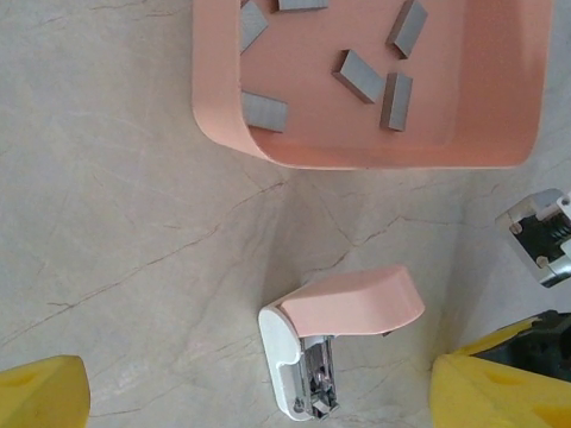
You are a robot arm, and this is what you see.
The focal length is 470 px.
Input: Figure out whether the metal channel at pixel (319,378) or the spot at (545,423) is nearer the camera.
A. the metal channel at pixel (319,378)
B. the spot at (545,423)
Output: B.
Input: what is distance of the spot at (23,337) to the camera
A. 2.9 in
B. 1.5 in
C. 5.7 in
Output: C.
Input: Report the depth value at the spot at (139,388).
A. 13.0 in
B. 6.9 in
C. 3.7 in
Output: B.
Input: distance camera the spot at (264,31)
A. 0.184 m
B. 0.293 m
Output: A.
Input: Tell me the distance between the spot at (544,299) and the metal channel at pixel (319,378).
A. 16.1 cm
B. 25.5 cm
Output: B.
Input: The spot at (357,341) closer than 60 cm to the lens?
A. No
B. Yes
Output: B.
